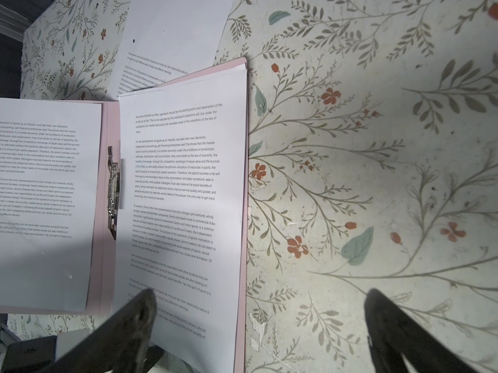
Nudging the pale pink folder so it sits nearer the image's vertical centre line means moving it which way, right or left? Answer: right
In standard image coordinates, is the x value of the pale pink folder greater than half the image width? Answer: no
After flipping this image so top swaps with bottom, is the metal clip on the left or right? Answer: left
